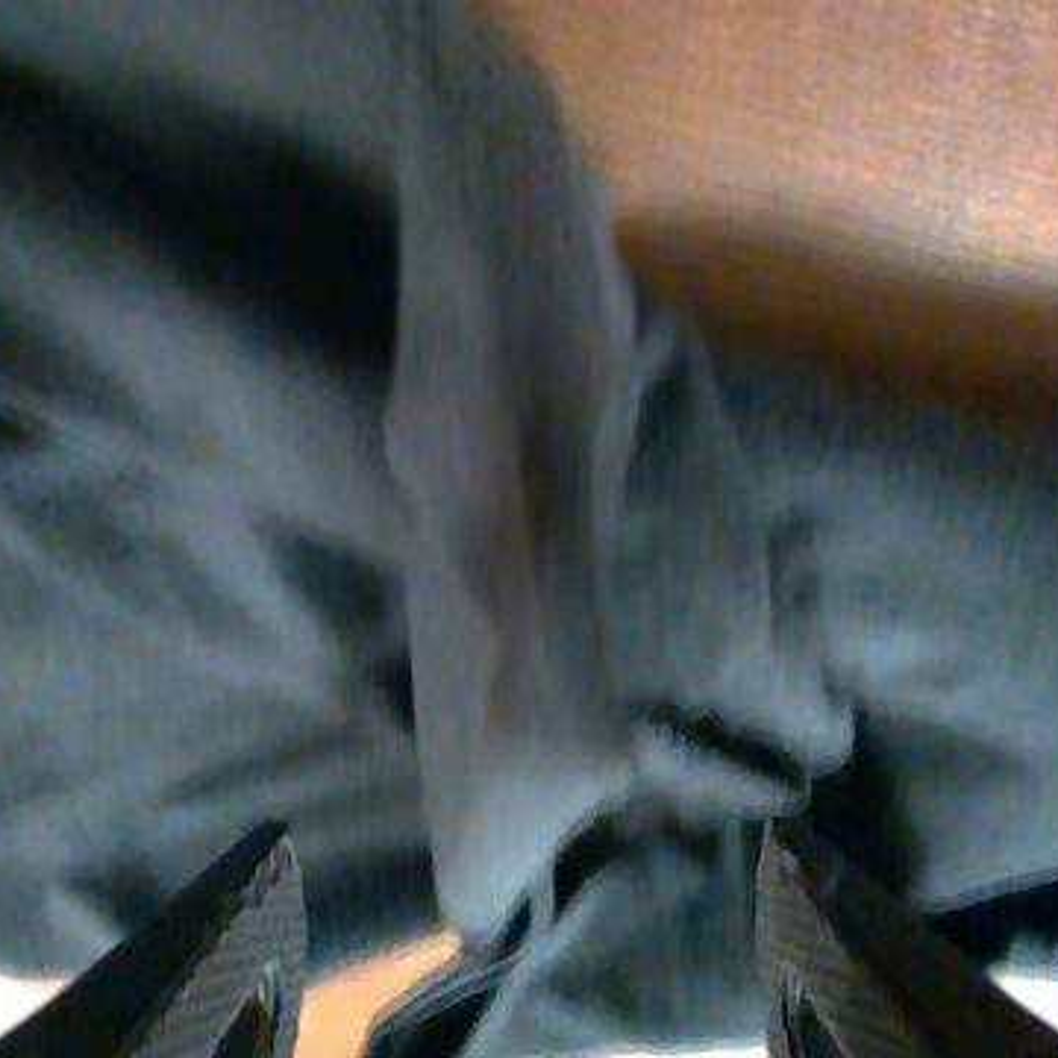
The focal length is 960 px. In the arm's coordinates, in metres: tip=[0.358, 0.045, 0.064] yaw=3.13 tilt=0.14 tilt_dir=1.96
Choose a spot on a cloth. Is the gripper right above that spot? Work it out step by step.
Cloth: pixel (362, 553)
Spot straight below the gripper: (512, 515)
Offset right in the picture ≈ -0.025 m
Offset up in the picture ≈ -0.011 m
Picture right, in the arm's axes = (cos(yaw), sin(yaw)) = (cos(3.13), sin(3.13)) = (-1.000, 0.012)
Picture up, in the arm's axes = (-sin(yaw), cos(yaw)) = (-0.012, -1.000)
Move = offset right * picture right + offset up * picture up = -0.025 * (-1.000, 0.012) + (-0.011) * (-0.012, -1.000) = (0.025, 0.011) m
Target = tip + move = (0.358, 0.045) + (0.025, 0.011) = (0.383, 0.056) m
Length of the move = sqrt(0.025^2 + 0.011^2) = 0.027 m
Lined up (within 0.02 m)? 0.027 >= 0.02, so no
